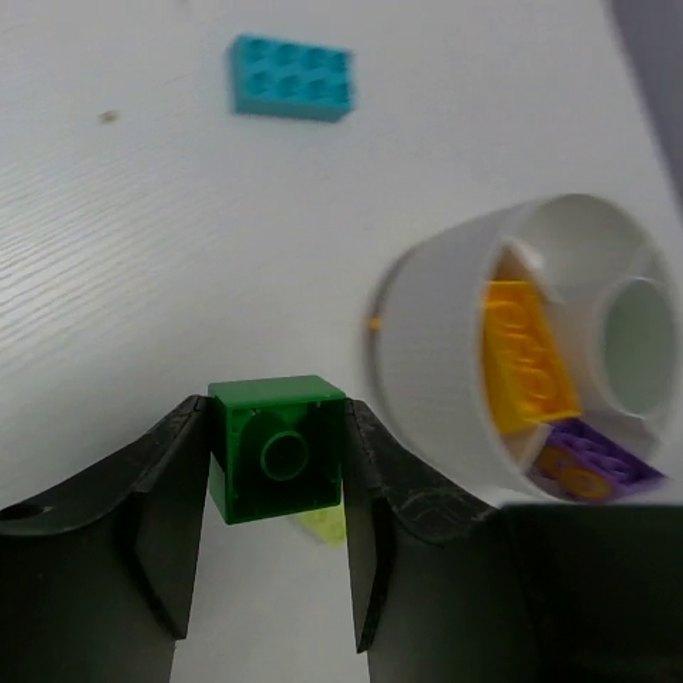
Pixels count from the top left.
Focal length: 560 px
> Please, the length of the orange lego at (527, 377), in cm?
Estimated 6.3cm.
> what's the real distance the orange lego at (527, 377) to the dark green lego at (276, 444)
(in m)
That's roughly 0.139m.
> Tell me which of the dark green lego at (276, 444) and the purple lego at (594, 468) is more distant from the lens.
The purple lego, I'd say.
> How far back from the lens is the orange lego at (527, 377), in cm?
23.4cm or so.
